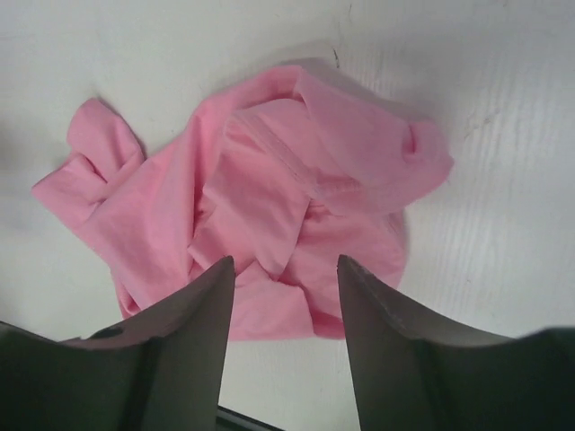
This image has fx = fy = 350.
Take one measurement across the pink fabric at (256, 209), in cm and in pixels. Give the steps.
Actual size ≈ 34.5 cm
Edge pixels: (69, 130), (402, 272)
Size in the image = √((402 − 69)² + (272 − 130)²) = 362 px
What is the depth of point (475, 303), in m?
0.271
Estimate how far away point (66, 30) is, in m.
0.327
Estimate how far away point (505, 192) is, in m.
0.235
